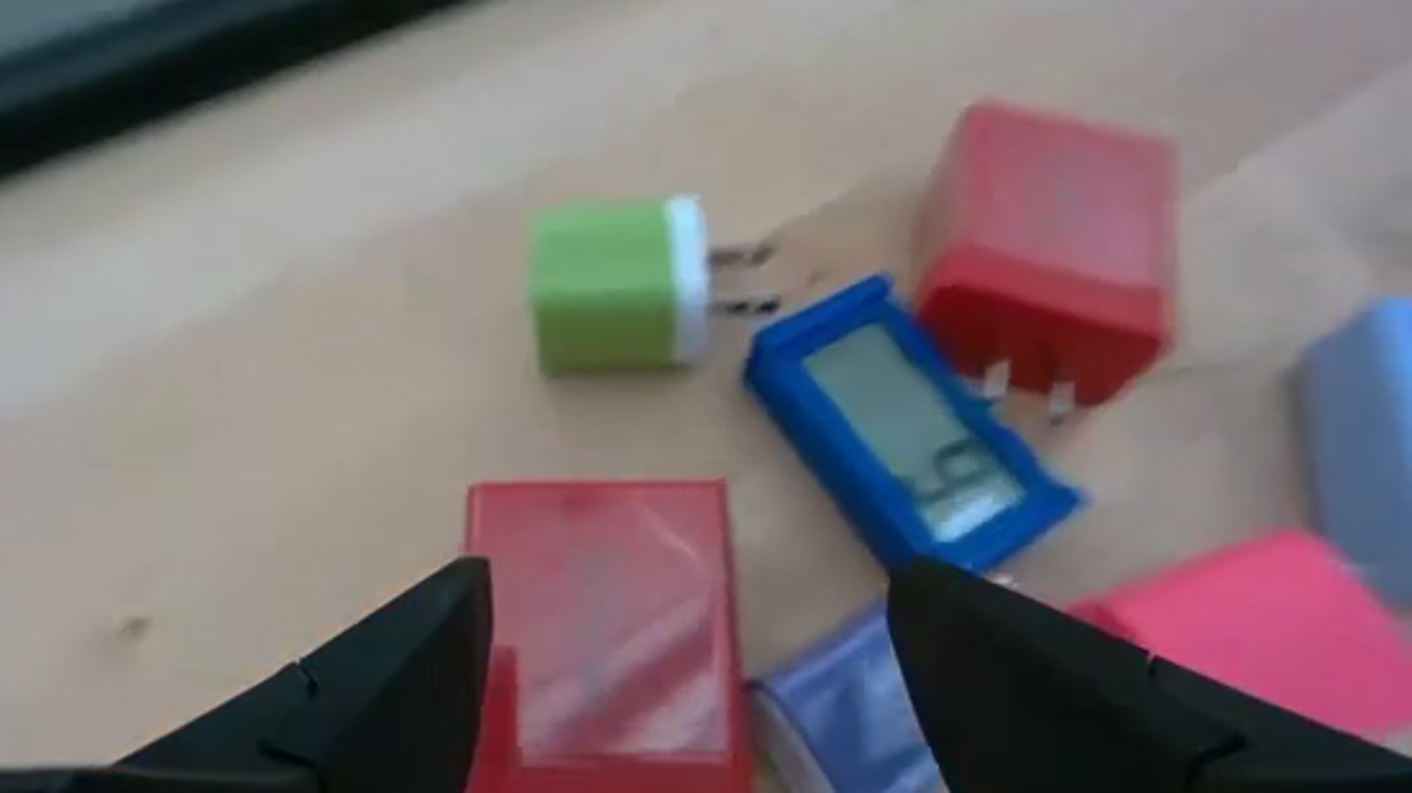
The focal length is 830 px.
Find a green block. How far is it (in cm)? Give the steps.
Location: (617, 292)
Edges: (529, 295), (710, 280)
Size in the image = √((710 − 529)² + (295 − 280)²) = 182 px
Actual size ≈ 3.5 cm
Depth = focal length × actual size / size in the image = 830 × 3.5 / 182 = 16.0 cm
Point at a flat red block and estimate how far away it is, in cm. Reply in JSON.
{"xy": [604, 648], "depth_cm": 12.8}
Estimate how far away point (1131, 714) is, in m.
0.064
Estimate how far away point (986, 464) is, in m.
0.162
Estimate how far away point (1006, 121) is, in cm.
18.4
